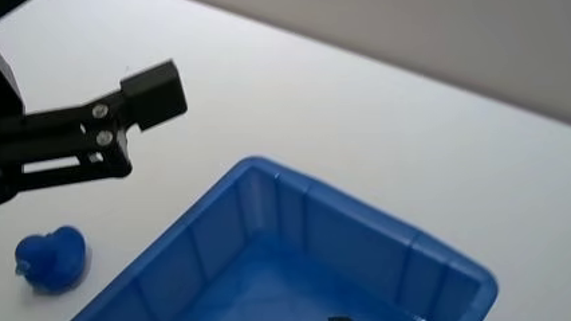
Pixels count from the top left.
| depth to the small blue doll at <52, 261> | 38 cm |
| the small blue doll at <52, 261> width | 5 cm |
